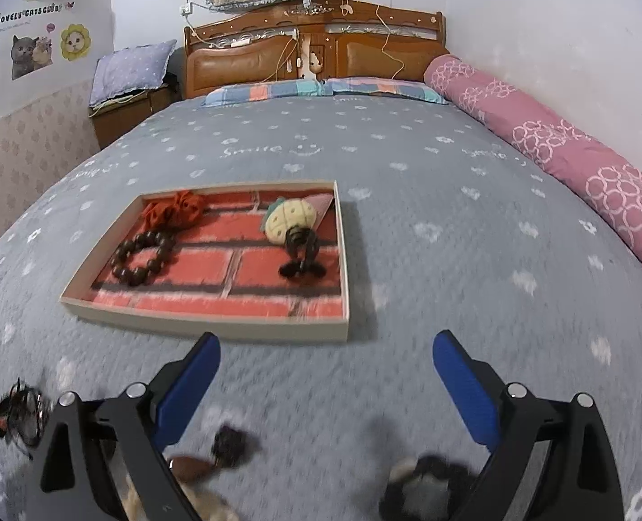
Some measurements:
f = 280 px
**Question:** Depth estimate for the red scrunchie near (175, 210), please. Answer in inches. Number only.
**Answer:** 13.1

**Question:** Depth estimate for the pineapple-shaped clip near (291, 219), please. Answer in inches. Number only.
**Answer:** 12.1

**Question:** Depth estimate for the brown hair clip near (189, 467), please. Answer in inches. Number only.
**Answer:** 5.5

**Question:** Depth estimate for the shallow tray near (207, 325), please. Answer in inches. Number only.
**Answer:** 8.5

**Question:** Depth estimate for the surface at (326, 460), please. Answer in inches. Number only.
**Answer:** 6.2

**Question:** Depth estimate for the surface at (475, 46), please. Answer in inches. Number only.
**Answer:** 40.8

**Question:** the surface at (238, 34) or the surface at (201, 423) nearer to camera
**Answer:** surface at (201, 423)

